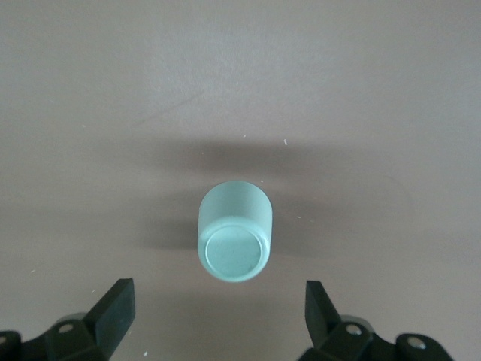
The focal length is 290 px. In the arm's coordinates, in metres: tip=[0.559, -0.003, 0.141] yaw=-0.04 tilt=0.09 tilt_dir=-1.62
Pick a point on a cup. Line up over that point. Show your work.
Cup: pixel (235, 232)
Going straight down, the gripper lands at: (227, 244)
Gap right in the picture ~ 0.007 m
Gap up in the picture ~ 0.011 m
Picture right, in the arm's axes = (cos(yaw), sin(yaw)) = (cos(-0.04), sin(-0.04)) = (0.999, -0.040)
Picture up, in the arm's axes = (-sin(yaw), cos(yaw)) = (0.040, 0.999)
Move = gap right * picture right + gap up * picture up = 0.007 * (0.999, -0.040) + 0.011 * (0.040, 0.999) = (0.007, 0.011) m
Target = tip + move = (0.559, -0.003) + (0.007, 0.011) = (0.566, 0.008) m
Distance to move = sqrt(0.007**2 + 0.011**2) = 0.013 m
Lined up already (within 0.02 m)? 0.013 < 0.02, so yes
